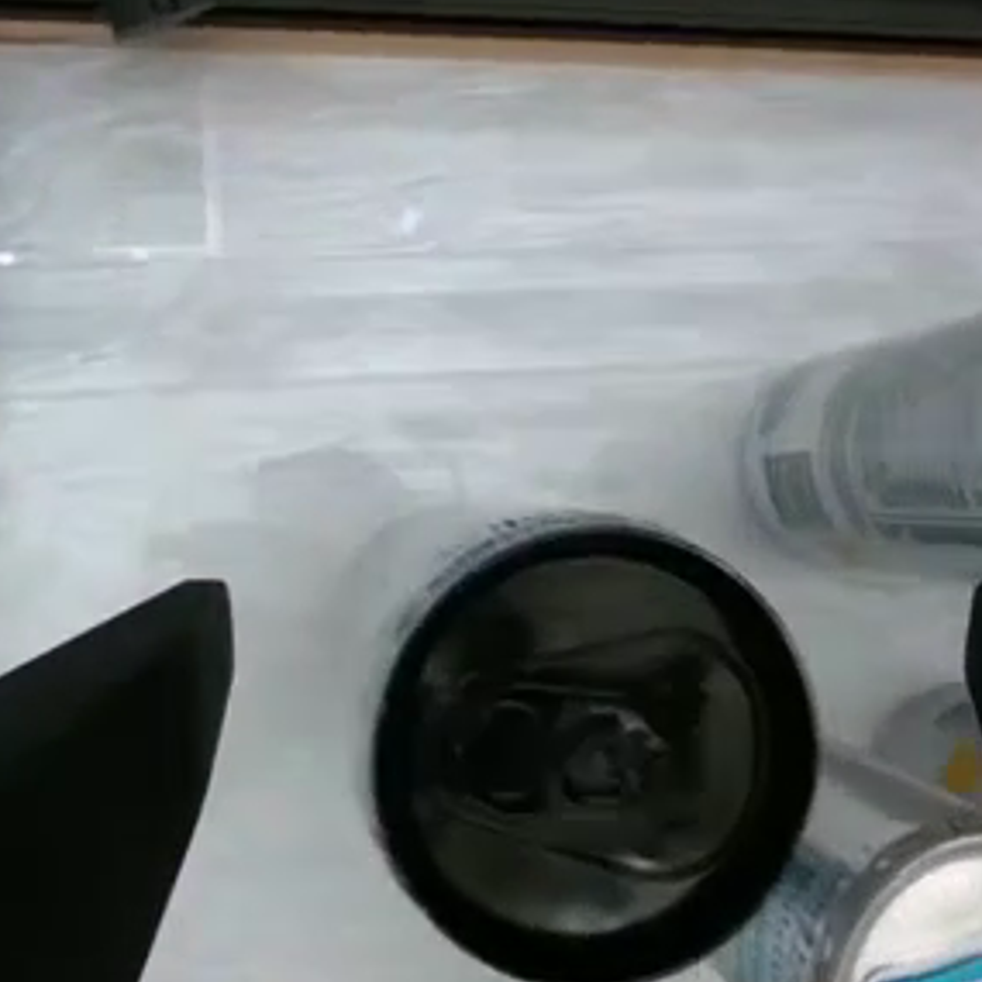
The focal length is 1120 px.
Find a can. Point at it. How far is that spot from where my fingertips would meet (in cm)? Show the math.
Where the fingertips would meet: at (592, 626), depth ≈ 11.0 cm
Can: at (590, 711), depth ≈ 13.1 cm
Forward = object depth - fingertip depth = 13.1 - 11.0 = 2.1 cm
Right of the fingertips ≈ 0.2 cm
Down from the fingertips ≈ 1.4 cm
Distance = sqrt(forward^2 + right^2 + down^2) = sqrt(2.1^2 + 0.2^2 + 1.4^2) = 2.5 cm
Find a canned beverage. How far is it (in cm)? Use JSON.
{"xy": [904, 942], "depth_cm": 15.7}
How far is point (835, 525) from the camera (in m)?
0.25
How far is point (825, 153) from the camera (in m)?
0.31
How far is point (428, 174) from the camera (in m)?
0.29
